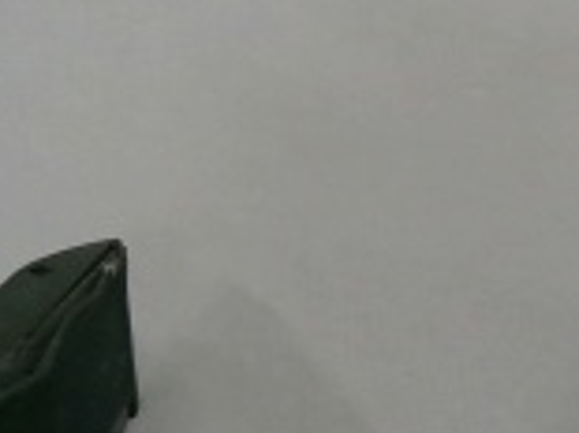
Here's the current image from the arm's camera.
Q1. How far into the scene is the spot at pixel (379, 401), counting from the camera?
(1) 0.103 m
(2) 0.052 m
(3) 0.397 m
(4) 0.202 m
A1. (1)

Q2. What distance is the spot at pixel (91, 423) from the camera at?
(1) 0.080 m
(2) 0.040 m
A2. (1)

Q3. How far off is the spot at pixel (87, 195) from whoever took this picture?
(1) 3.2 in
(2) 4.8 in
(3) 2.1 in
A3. (2)

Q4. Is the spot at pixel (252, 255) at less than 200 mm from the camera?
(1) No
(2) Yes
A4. (2)

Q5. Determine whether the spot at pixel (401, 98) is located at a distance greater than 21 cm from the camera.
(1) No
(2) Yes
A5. (1)

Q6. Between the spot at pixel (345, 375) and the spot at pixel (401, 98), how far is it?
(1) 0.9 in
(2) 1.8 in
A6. (2)

